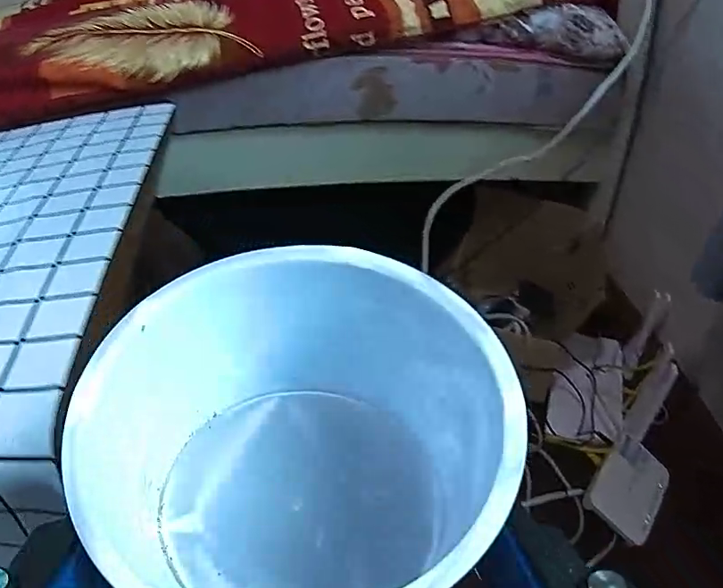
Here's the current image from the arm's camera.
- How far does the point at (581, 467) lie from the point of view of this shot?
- approximately 71.8 centimetres
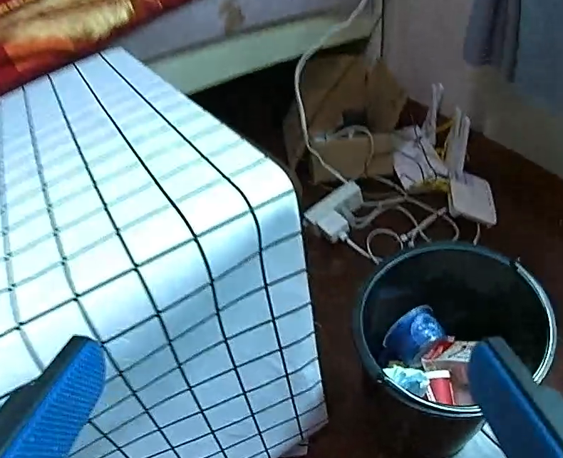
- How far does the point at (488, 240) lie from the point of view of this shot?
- approximately 84.9 centimetres
